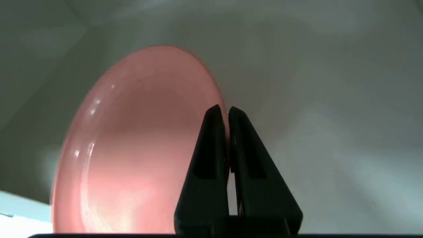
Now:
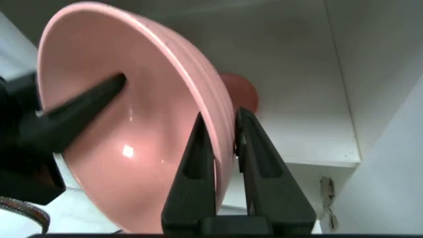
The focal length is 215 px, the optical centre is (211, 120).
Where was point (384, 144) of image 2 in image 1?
out of view
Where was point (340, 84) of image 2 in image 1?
out of view
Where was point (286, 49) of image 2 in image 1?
[305, 18]
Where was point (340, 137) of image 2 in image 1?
out of view
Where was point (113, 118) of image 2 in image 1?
out of view
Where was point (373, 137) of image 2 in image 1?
out of view
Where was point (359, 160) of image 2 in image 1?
out of view
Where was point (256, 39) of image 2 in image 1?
[252, 10]
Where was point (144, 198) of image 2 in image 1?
out of view
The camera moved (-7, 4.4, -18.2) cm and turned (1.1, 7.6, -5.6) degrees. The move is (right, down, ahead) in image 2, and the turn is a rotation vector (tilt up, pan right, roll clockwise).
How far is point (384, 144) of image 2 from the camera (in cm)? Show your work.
Same point in image 1: out of view, so can't triangulate
Estimated depth ≈ 22.4 cm
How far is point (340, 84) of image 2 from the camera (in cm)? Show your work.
Same point in image 1: out of view, so can't triangulate
Estimated depth ≈ 34.6 cm
